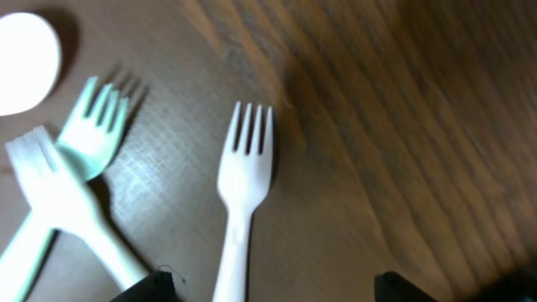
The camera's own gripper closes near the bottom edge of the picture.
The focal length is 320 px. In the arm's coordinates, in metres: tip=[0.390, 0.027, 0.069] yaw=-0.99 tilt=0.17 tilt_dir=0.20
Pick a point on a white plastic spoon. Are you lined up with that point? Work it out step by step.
White plastic spoon: pixel (8, 68)
Where the gripper would land: (259, 198)
Error right in the image ≈ -0.113 m
Error up in the image ≈ 0.063 m
Image right, in the arm's axes = (cos(yaw), sin(yaw)) = (cos(-0.99), sin(-0.99)) = (0.549, -0.836)
Image up, in the arm's axes = (-sin(yaw), cos(yaw)) = (0.836, 0.549)
Move = error right × image right + error up × image up = -0.113 × (0.549, -0.836) + 0.063 × (0.836, 0.549) = (-0.009, 0.129) m
New position = tip + move = (0.390, 0.027) + (-0.009, 0.129) = (0.381, 0.156) m
Distance to move = √((-0.009)² + 0.129²) = 0.129 m
Lined up (within 0.02 m)? 0.129 ≥ 0.02, so no
